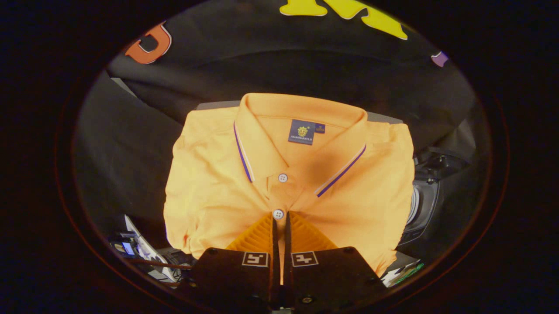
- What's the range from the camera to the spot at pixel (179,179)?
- 5.9 in
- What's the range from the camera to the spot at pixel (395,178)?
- 4.8 in
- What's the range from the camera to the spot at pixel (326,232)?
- 4.4 in
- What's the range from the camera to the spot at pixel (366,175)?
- 4.9 in
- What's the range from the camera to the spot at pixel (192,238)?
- 4.8 in
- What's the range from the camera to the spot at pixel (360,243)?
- 4.2 in
